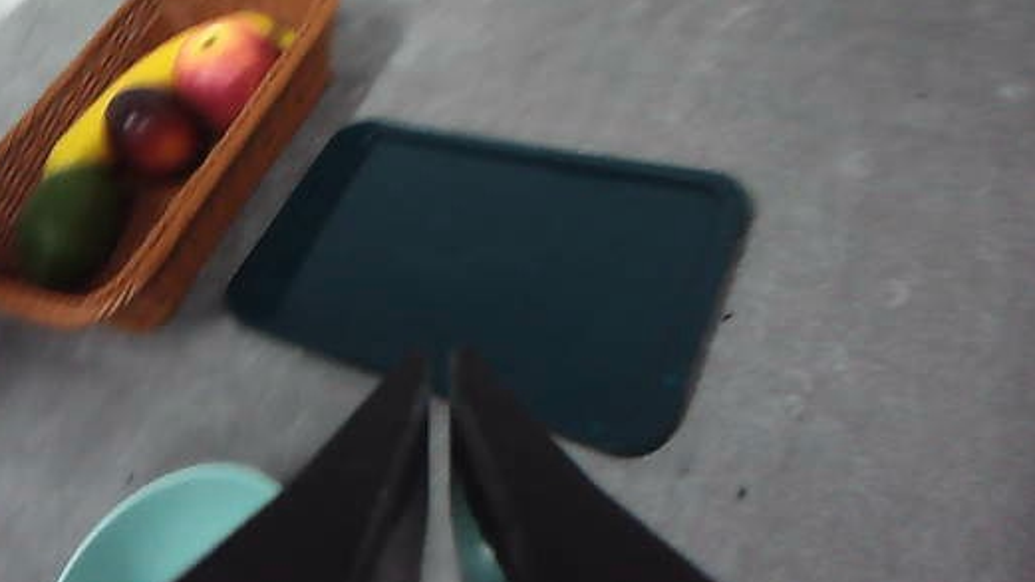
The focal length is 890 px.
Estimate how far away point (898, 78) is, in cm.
48.2
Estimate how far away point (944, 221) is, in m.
0.419
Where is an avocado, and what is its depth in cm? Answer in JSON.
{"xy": [72, 215], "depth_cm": 53.4}
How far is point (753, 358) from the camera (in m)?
0.402
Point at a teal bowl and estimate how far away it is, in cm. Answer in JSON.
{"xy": [169, 523], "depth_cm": 39.5}
